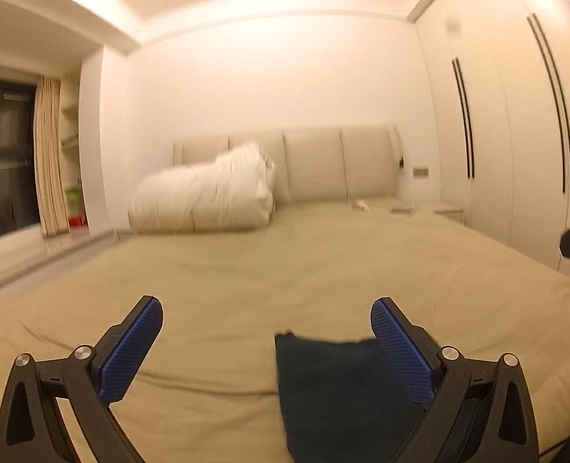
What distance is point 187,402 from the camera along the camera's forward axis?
0.300 meters

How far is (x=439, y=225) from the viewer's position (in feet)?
3.767

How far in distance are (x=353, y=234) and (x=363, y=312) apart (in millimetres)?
642

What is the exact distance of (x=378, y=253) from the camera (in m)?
0.873

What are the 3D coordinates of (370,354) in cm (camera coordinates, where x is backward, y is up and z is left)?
(-37.9, -20.7, -14.6)

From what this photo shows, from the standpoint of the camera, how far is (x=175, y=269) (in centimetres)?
83.4

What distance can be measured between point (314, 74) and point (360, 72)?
1.463 ft

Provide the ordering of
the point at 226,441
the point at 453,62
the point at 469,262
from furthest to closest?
the point at 453,62
the point at 469,262
the point at 226,441

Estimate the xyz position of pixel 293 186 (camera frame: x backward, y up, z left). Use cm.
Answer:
(-191.6, 33.7, -6.6)

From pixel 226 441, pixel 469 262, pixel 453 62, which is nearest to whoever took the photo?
pixel 226 441

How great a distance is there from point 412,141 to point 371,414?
7.867 feet

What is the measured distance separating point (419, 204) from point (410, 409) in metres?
2.170

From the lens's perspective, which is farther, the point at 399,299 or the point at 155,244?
the point at 155,244

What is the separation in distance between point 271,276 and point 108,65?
2.382 meters

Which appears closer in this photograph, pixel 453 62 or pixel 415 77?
pixel 453 62

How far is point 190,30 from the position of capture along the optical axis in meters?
1.725

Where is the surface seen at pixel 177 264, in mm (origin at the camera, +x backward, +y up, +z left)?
(-881, -122, 397)

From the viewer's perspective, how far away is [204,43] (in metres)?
1.766

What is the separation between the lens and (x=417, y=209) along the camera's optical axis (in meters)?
1.611

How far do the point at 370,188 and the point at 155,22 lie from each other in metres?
2.673

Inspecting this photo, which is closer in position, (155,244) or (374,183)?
(155,244)

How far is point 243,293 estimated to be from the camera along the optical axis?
2.186 ft

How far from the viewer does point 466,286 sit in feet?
1.783
